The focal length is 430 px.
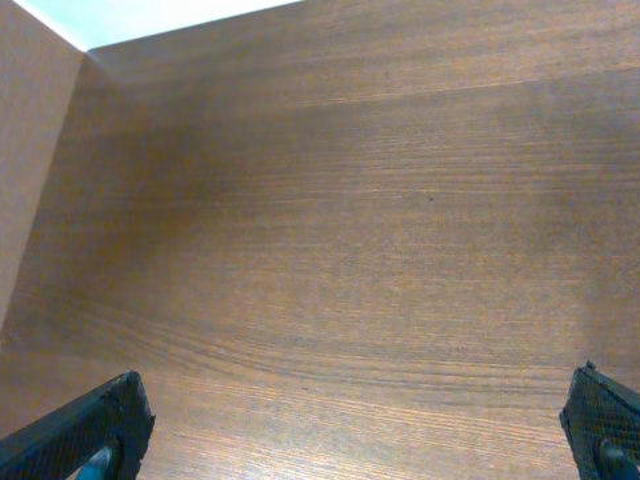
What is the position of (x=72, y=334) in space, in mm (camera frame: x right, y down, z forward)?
(-279, 107, 516)

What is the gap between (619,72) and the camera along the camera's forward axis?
33.2cm

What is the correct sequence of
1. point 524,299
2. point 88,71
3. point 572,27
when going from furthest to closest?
point 88,71, point 572,27, point 524,299

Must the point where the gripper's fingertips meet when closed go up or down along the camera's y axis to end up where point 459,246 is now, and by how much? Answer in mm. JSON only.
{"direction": "up", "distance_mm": 29}

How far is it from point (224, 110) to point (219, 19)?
0.143 metres

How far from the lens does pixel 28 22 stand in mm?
593

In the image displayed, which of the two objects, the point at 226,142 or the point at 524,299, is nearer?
the point at 524,299

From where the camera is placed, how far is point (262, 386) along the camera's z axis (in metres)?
0.394

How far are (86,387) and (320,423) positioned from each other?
0.918ft

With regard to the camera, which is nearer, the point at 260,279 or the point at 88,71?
the point at 260,279

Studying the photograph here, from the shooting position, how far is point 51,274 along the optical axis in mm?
561

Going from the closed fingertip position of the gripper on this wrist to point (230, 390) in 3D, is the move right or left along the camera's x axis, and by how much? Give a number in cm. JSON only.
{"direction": "left", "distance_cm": 9.0}

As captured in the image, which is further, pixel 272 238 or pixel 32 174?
pixel 32 174

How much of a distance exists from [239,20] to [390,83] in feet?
0.784

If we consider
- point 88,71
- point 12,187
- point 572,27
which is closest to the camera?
point 572,27

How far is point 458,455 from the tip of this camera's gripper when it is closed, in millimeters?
264

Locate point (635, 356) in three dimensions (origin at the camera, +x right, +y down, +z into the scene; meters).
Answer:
(0.216, 0.080, 0.276)

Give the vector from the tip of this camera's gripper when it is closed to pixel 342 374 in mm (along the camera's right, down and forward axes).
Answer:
(11, 79, 270)

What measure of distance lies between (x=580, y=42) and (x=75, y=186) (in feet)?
1.969

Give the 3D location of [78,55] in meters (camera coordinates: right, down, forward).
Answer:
(-0.346, -0.265, 0.653)

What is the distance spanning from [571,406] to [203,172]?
0.464 meters

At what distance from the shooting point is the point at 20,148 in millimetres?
589

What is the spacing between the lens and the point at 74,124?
0.631 meters

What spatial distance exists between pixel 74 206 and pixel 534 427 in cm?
57.4

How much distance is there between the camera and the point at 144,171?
54.2 cm

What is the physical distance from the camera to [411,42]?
0.429m

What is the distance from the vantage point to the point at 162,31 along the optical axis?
0.607m
